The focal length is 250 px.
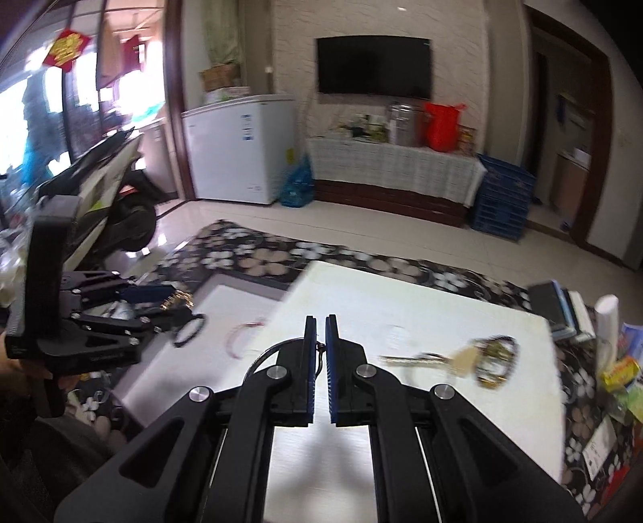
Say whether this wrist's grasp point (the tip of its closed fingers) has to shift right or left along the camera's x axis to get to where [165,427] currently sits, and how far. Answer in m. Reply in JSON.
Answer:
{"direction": "left", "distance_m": 0.041}

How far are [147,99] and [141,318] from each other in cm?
323.8

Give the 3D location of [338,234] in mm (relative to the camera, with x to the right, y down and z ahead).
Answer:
(119, -175, 1449)

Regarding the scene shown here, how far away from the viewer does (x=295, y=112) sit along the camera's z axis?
1.776m

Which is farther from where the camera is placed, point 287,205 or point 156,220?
point 287,205

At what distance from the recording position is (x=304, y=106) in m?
1.794

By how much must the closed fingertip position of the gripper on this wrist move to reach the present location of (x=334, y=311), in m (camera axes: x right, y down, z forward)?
(0.017, 0.014, 0.131)

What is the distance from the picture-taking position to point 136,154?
1024 mm

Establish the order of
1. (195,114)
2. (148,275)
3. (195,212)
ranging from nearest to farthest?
(148,275)
(195,114)
(195,212)

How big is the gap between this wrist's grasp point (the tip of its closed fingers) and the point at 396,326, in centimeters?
13.9

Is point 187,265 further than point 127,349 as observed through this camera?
Yes

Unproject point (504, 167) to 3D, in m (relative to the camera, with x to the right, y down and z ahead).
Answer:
(1.215, -0.627, 1.180)

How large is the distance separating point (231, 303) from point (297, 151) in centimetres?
187.7

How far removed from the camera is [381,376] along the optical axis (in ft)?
0.240

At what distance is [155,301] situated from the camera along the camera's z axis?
212mm

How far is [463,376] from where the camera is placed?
0.182 meters

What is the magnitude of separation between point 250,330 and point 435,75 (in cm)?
199.3

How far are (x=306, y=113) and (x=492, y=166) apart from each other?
152.7 centimetres

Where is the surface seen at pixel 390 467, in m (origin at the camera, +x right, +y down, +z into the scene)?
(0.016, 0.044, 0.038)

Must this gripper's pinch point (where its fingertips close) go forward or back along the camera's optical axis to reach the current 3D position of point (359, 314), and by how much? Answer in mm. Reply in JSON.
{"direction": "forward", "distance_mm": 127}

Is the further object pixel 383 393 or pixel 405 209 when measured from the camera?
pixel 405 209

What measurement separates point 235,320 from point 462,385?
1.074 feet

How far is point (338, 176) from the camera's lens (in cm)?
167.4

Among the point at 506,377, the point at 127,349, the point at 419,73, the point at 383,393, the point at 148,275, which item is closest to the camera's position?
the point at 383,393

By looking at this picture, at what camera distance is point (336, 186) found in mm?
1732

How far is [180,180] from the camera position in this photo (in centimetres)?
197.0

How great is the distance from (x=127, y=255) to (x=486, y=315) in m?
1.984
